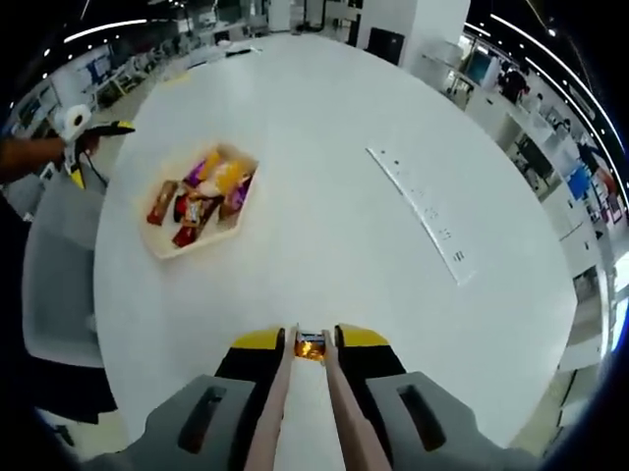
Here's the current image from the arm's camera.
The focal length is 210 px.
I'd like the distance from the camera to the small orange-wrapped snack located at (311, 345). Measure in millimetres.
102 mm
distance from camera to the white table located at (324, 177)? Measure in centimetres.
32.3 cm
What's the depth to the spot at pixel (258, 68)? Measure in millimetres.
587 mm
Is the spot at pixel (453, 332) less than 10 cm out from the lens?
no
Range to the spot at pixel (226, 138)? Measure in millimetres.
365 mm
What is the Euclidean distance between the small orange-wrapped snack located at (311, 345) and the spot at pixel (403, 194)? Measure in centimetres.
29.3 cm
